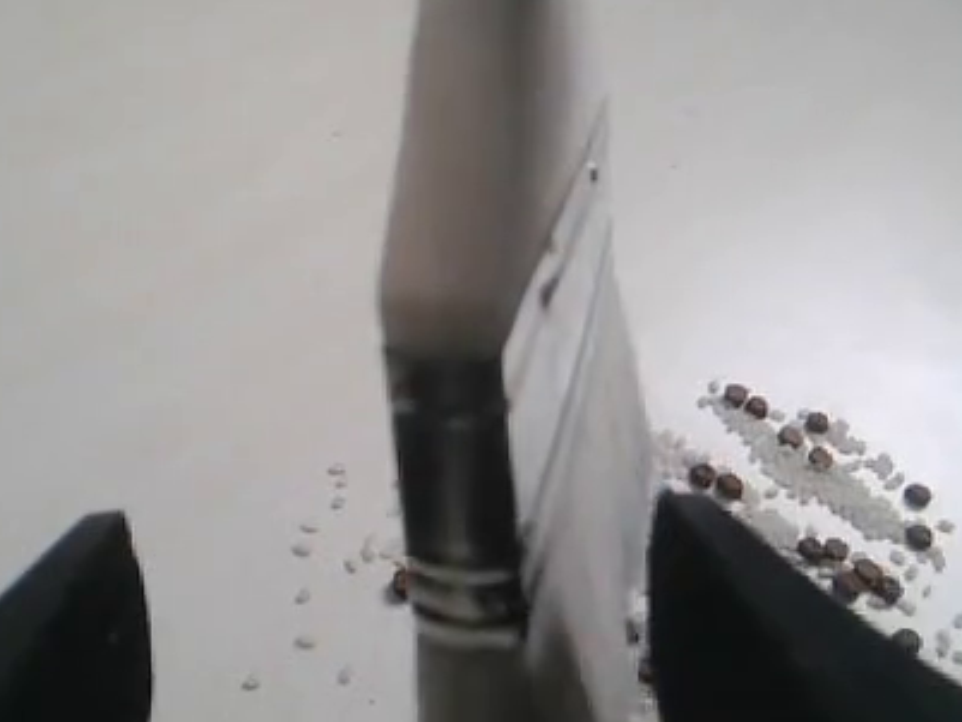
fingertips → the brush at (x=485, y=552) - 2.5 centimetres.
